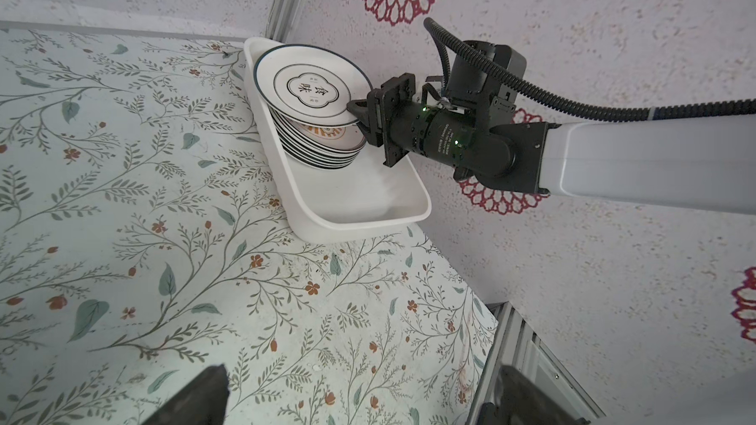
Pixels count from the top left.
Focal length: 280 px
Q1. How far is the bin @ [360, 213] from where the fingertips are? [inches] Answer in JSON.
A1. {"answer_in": 14.7}

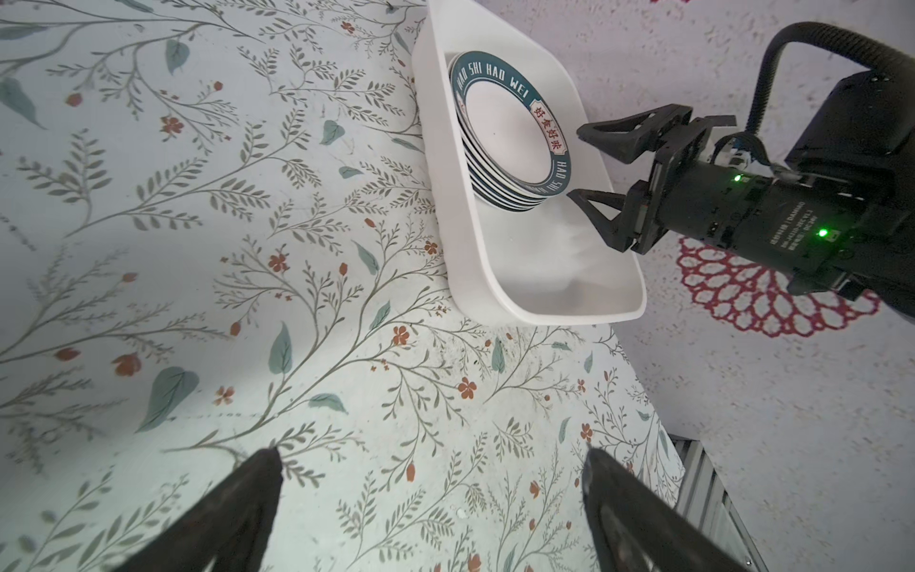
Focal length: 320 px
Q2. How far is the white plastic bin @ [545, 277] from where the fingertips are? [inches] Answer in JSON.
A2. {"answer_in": 12.7}

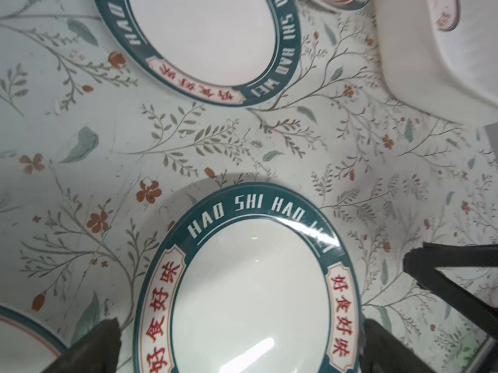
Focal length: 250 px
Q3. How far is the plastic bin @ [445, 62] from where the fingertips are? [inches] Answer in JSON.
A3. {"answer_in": 12.0}

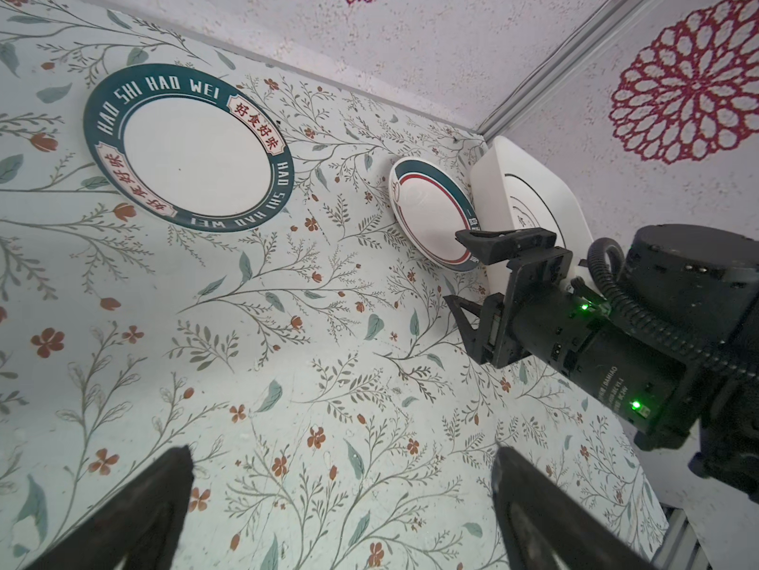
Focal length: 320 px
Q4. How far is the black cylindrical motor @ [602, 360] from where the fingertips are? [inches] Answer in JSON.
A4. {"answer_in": 8.0}

